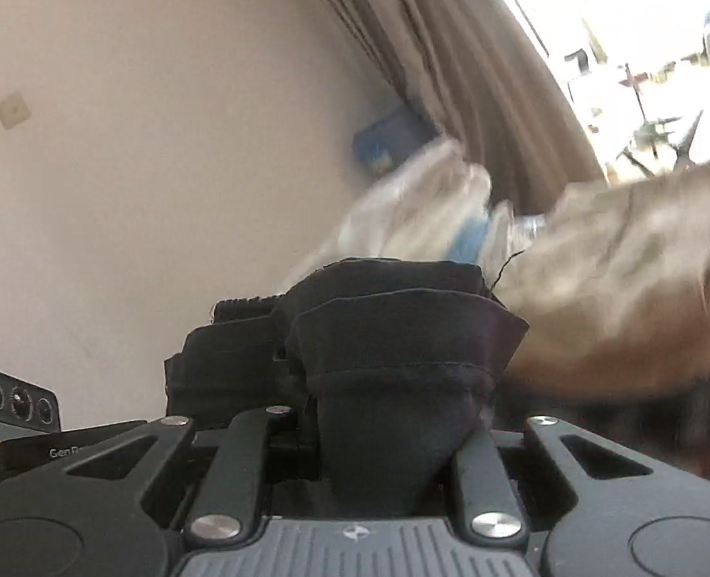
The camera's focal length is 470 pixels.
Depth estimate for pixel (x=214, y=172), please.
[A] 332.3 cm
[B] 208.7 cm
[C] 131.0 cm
C

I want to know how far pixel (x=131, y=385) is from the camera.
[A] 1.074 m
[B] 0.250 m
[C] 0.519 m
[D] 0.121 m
A

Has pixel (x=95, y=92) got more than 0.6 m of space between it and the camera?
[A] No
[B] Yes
B

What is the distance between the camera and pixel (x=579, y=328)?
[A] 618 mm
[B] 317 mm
B

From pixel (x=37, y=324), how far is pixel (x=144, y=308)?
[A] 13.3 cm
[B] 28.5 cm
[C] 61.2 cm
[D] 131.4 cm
B

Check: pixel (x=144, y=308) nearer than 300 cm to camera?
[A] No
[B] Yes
B

